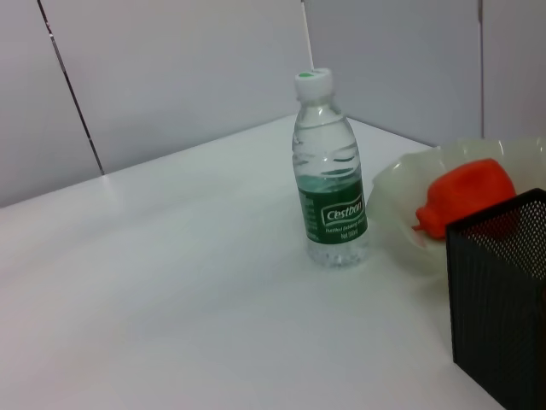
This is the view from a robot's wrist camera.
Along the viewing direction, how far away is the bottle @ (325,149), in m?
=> 0.445 meters
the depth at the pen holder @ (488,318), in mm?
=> 311 millimeters
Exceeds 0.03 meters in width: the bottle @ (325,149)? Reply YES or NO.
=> YES
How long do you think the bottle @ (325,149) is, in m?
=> 0.180 meters
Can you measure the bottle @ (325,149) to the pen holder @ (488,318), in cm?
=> 19.6 centimeters
